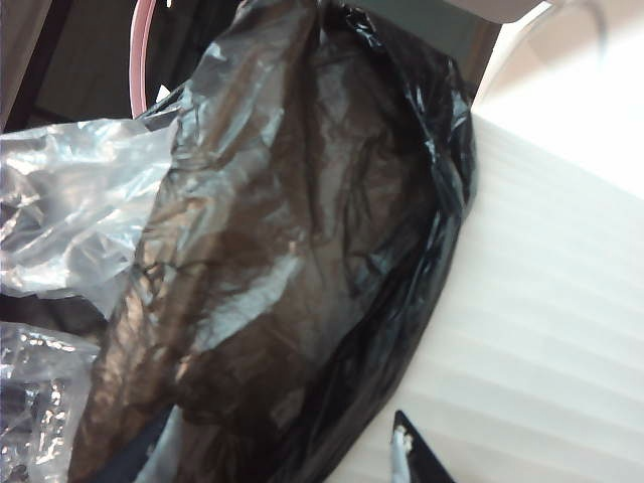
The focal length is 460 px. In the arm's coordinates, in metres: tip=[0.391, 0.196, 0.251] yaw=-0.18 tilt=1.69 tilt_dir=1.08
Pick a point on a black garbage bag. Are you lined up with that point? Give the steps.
Black garbage bag: at (298, 240)
Where the gripper would land if it went straight down: (285, 418)
Gap right in the image ≈ 0.033 m
Gap up in the image ≈ 0.014 m
Image right, in the arm's axes = (cos(yaw), sin(yaw)) = (cos(-0.18), sin(-0.18)) = (0.984, -0.179)
Image up, in the arm's axes = (-sin(yaw), cos(yaw)) = (0.179, 0.984)
Move = gap right × image right + gap up × image up = 0.033 × (0.984, -0.179) + 0.014 × (0.179, 0.984) = (0.035, 0.008) m
Target = tip + move = (0.391, 0.196) + (0.035, 0.008) = (0.426, 0.204) m
Distance to move = √(0.035² + 0.008²) = 0.036 m
Lined up (within 0.02 m)? 0.036 ≥ 0.02, so no
